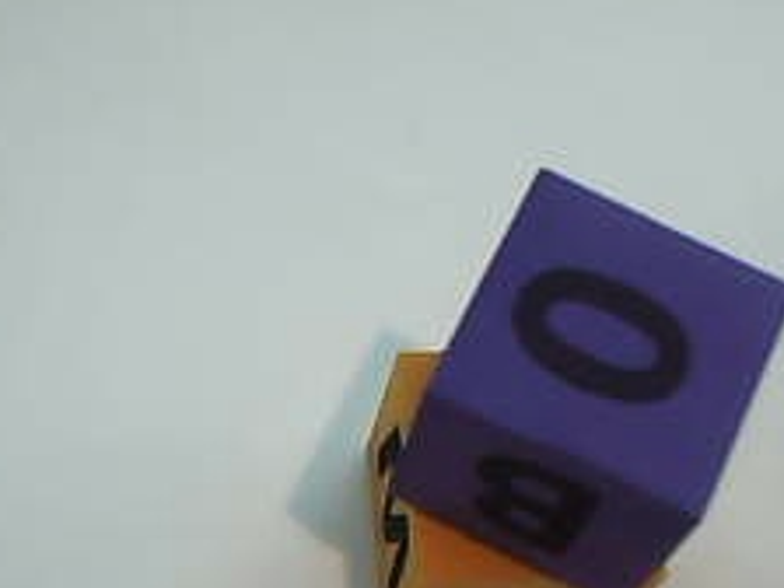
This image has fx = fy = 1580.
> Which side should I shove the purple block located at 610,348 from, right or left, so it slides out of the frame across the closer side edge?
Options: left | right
left
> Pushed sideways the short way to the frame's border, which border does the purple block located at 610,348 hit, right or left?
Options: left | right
right
